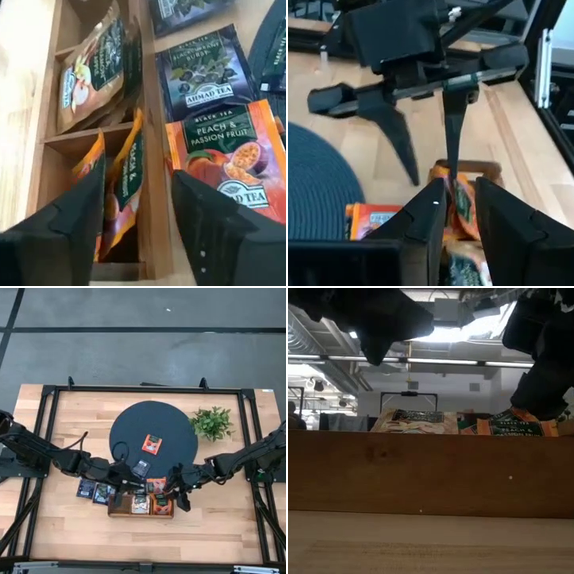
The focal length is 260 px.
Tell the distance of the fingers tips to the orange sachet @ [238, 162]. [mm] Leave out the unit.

79

